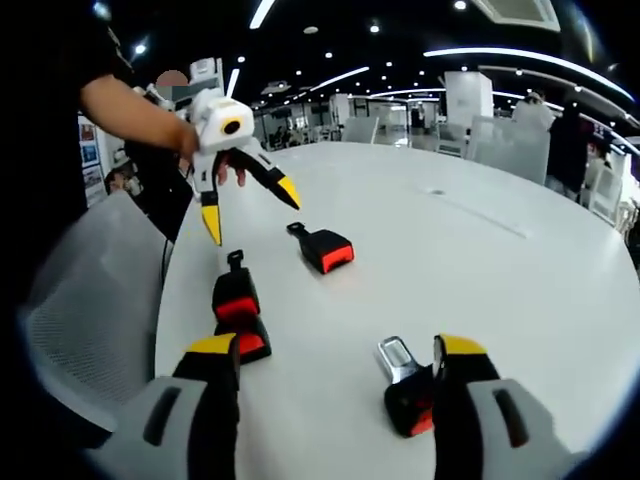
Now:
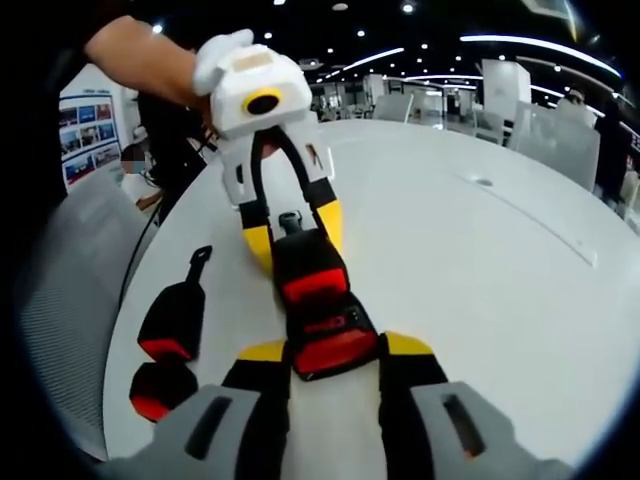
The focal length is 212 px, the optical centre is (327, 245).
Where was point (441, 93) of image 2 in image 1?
[405, 107]
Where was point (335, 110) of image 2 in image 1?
[302, 131]
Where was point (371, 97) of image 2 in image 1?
[337, 117]
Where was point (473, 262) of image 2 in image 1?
[422, 243]
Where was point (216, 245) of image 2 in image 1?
[242, 250]
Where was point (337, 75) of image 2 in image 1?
[304, 96]
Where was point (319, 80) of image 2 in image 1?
[286, 102]
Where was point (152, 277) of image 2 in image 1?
[187, 278]
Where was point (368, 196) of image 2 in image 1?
[347, 210]
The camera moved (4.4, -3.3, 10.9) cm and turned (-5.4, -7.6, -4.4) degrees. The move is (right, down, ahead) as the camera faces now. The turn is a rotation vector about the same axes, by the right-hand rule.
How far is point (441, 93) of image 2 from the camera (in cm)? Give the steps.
In image 1: (405, 107)
Lens distortion: too large to triangulate
Estimated depth ~ 412.8 cm
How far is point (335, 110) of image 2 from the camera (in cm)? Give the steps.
In image 1: (302, 131)
Lens distortion: too large to triangulate
Estimated depth ~ 494.7 cm
